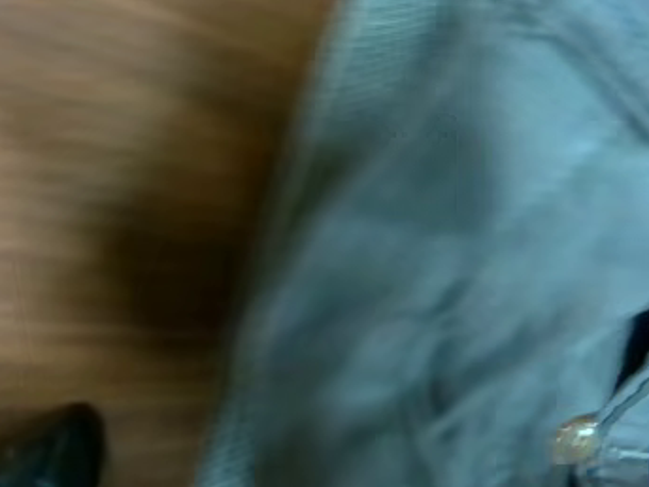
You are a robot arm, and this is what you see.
how far away is pixel x=125, y=395 from the camera in this shot
Answer in millimetres. Answer: 104 millimetres from the camera.
What's the camera's distance to pixel x=248, y=321? Answer in millimetres. Answer: 111 millimetres, roughly.
Does pixel x=591, y=119 or pixel x=63, y=51 sit farther from the camera? Answer: It's pixel x=591, y=119.
Tell me the distance between pixel x=248, y=321 and pixel x=568, y=353. Answer in millimetres. Answer: About 93 millimetres apart.
Pixel x=125, y=395 from pixel x=157, y=295, distance? Answer in millimetres. Answer: That's roughly 18 millimetres.
So how far away from us is pixel x=119, y=195 in this picture? Answer in millimetres. Answer: Estimated at 93 millimetres.
the depth at pixel x=157, y=295? Answer in millimetres. Answer: Somewhere near 101 millimetres.
